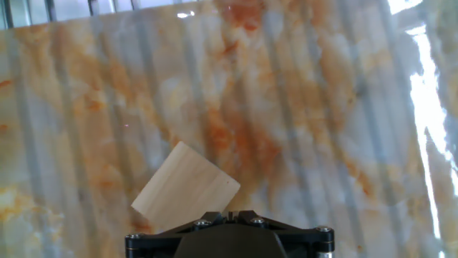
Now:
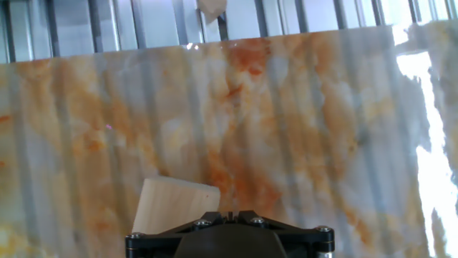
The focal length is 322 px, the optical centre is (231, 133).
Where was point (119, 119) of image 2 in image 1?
[118, 79]
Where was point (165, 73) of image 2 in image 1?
[161, 32]
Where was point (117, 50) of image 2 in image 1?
[112, 12]
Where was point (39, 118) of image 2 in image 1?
[39, 81]
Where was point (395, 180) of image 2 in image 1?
[395, 131]
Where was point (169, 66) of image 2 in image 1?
[164, 25]
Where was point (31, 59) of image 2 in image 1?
[28, 24]
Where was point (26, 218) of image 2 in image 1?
[31, 179]
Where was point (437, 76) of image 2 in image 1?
[433, 25]
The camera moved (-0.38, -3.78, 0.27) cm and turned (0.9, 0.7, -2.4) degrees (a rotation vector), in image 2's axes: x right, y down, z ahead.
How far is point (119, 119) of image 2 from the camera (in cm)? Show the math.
Same point in image 1: (118, 79)
Lens distortion: small
With the camera's turn undone = (118, 79) rotated by (-0.9, -0.7, 2.4) degrees = (116, 79)
Shift in y = 79 - 119 = -40 px
Pixels from centre = 79 - 133 = -54 px
Depth = (focal length * move down - pixels from centre * move ahead) / shift = (322 * (-3.78) - (-54) * 0.27) / (-40) = (-1217.16 - (-14.58)) / (-40) = -1202.58 / (-40) = 30.1 cm
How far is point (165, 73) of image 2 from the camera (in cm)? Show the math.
Same point in image 1: (161, 32)
Lens distortion: small
With the camera's turn undone = (161, 32) rotated by (-0.9, -0.7, 2.4) degrees = (161, 34)
Shift in y = 34 - 73 = -39 px
Pixels from centre = 34 - 133 = -99 px
Depth = (focal length * move down - pixels from centre * move ahead) / shift = (322 * (-3.78) - (-99) * 0.27) / (-39) = (-1217.16 - (-26.73)) / (-39) = -1190.43 / (-39) = 30.5 cm
